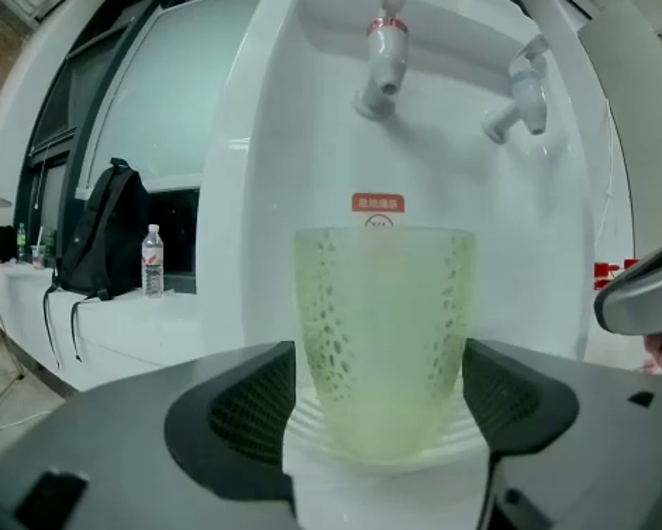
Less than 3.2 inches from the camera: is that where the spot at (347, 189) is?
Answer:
No.
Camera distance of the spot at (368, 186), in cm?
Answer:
12.8 centimetres.
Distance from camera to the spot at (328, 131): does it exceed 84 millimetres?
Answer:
Yes.
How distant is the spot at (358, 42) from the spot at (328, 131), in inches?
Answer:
3.6 inches.
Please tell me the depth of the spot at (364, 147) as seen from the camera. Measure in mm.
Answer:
124 millimetres.
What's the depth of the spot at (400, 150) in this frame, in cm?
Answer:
12.9 centimetres.
